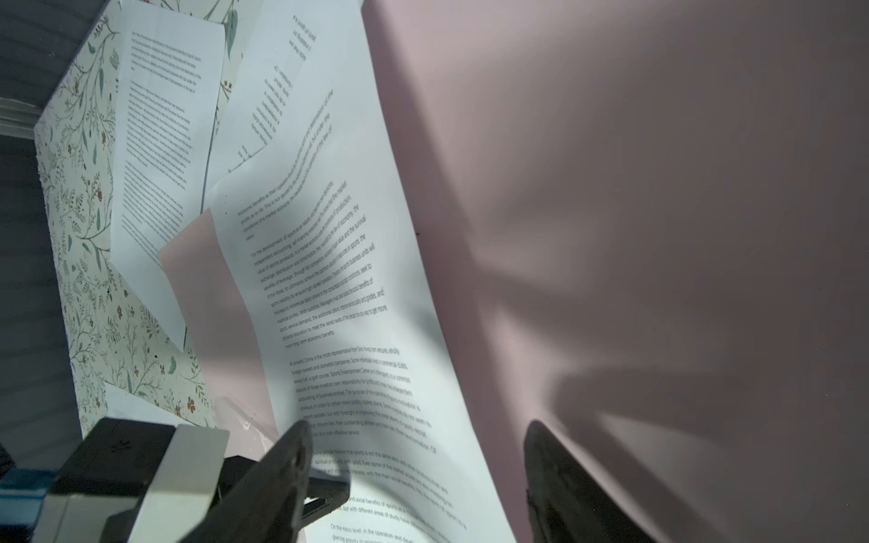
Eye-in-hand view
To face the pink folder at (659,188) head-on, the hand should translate 9 cm to the right and 6 cm up.
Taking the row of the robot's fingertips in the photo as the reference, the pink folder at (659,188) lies above it.
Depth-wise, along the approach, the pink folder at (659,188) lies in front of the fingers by 5 cm.
